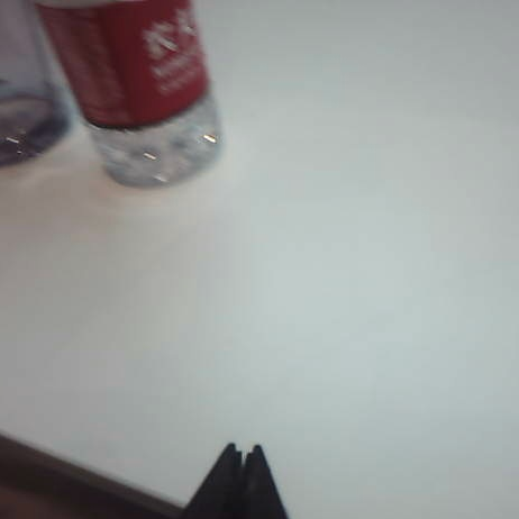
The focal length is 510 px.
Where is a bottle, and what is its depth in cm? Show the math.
Position in the image: (130, 55)
Edge pixels: (77, 98), (205, 68)
Apparent size = √((205 - 77)² + (98 - 68)²) = 131 px
True size ≈ 5.6 cm
Depth = focal length × true size / apparent size = 510 × 5.6 / 131 = 21.8 cm
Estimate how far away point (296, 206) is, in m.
0.235
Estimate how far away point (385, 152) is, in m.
0.255
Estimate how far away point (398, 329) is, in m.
0.187
